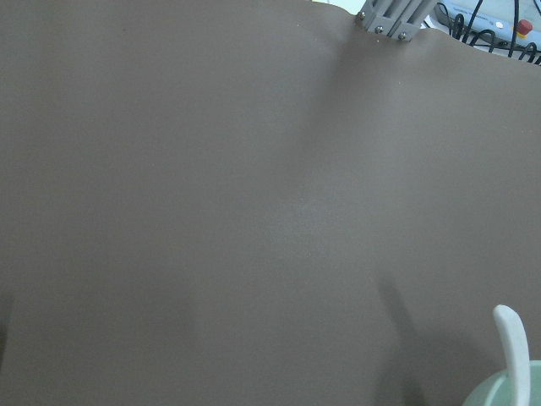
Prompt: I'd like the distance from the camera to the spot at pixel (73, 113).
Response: Close to 29.2cm.

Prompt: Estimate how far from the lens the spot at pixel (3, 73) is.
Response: I'd say 28.9cm.

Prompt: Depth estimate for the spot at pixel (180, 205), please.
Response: Maybe 28.6cm.

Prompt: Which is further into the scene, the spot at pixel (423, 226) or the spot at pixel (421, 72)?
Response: It's the spot at pixel (421, 72).

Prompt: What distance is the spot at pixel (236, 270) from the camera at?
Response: Depth: 27.7cm.

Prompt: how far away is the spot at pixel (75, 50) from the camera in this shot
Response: That's 31.9cm.

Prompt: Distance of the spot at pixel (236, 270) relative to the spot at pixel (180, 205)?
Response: Around 6.2cm, point to point.

